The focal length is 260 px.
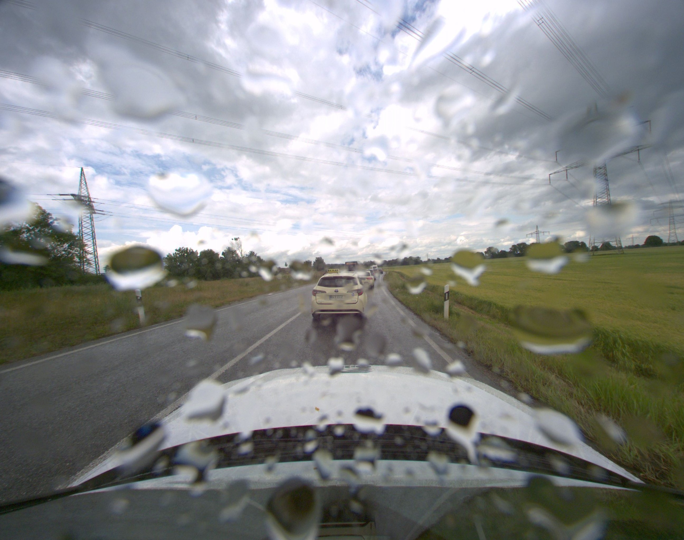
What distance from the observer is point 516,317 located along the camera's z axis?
9.94 meters

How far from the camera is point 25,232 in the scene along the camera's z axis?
3518 cm

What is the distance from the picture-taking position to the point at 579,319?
25.3ft

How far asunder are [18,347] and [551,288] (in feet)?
79.9

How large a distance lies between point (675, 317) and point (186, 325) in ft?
49.9

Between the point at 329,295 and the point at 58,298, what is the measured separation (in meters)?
28.3

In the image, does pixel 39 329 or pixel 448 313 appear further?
pixel 39 329

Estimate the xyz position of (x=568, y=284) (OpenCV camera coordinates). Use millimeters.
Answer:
(17000, 1184, 19657)

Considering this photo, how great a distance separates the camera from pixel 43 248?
107ft

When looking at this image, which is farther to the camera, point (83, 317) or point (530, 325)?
point (83, 317)

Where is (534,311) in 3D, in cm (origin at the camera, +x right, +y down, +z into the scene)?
(677, 152, 924)

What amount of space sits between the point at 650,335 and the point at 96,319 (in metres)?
17.6

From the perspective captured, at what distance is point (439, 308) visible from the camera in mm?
8238

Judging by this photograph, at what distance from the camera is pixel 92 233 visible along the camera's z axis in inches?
2058

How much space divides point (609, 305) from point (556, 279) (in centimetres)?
1654

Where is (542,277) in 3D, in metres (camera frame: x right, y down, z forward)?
(20.94, 0.92, 27.38)

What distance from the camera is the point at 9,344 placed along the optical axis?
6516 millimetres

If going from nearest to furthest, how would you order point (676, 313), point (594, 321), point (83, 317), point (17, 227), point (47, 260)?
1. point (594, 321)
2. point (676, 313)
3. point (83, 317)
4. point (47, 260)
5. point (17, 227)

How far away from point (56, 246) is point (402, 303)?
54.1m

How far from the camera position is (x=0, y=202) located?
33118mm

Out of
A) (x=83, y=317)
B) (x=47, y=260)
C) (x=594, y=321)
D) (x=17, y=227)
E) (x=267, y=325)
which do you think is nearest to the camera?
(x=267, y=325)

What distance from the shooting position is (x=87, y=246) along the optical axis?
139ft

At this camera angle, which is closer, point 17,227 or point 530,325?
point 530,325
